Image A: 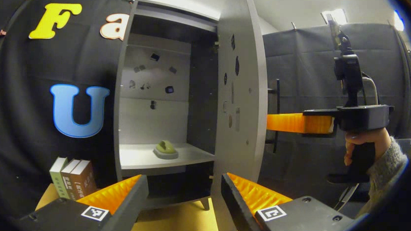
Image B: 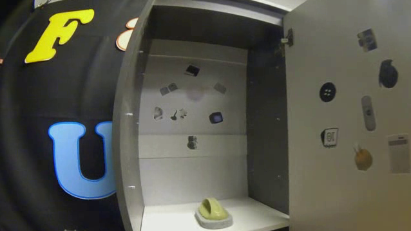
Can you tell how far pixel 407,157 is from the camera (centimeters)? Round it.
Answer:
About 16 centimetres.
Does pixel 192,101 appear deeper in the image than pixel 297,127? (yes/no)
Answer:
Yes.
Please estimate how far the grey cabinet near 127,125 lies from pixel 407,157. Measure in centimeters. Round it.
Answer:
About 49 centimetres.
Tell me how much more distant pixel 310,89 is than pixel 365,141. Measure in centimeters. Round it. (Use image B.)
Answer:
About 14 centimetres.
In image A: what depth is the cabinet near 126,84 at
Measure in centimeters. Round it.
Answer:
About 67 centimetres.
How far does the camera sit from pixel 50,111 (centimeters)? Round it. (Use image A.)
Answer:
About 52 centimetres.
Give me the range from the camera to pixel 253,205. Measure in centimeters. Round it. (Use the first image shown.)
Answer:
About 9 centimetres.
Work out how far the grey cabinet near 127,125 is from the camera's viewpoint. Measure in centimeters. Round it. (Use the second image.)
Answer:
About 41 centimetres.
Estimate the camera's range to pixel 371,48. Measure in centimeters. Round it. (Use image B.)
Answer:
About 24 centimetres.
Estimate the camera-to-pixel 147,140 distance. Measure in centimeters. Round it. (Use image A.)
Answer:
About 75 centimetres.
